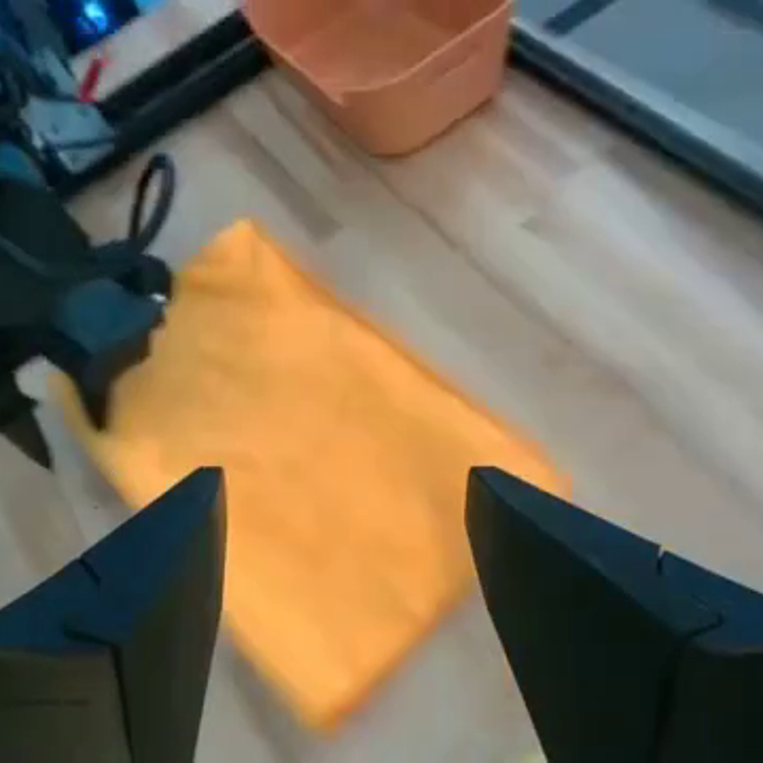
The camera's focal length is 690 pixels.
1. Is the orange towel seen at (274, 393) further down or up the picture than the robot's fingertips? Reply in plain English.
The orange towel seen at (274, 393) is further up in the picture.
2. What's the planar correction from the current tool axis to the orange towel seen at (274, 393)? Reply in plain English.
The gripper should go 26 millimetres left and 111 millimetres down.
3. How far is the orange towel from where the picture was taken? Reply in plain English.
The orange towel sits about 452 millimetres away.
